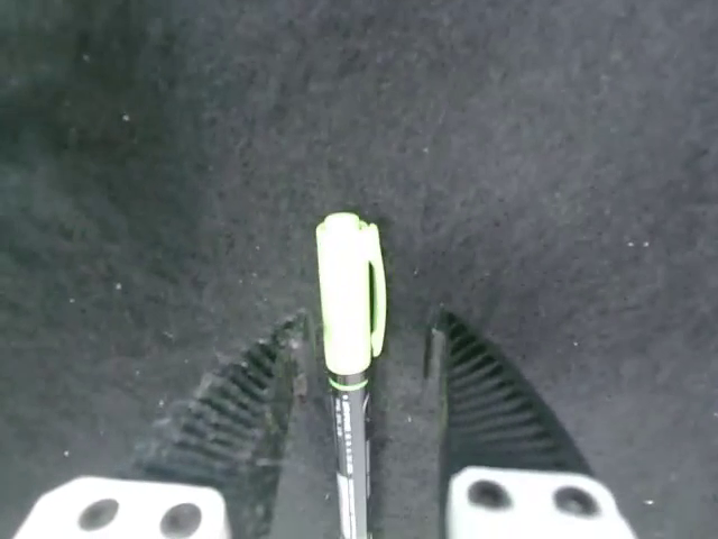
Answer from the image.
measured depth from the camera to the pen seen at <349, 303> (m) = 0.133
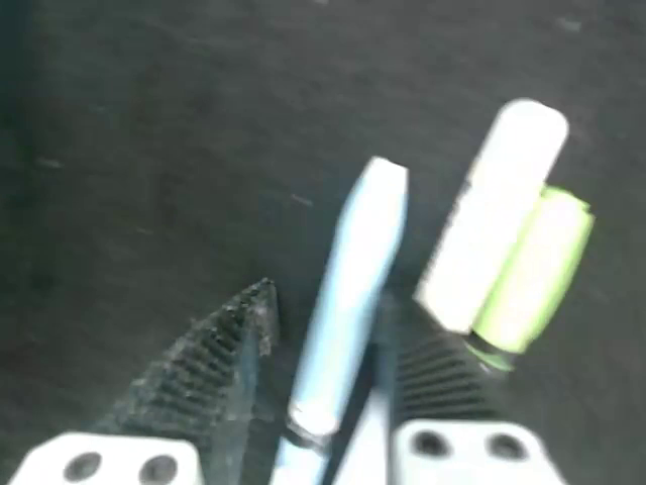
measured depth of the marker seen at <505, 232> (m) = 0.125
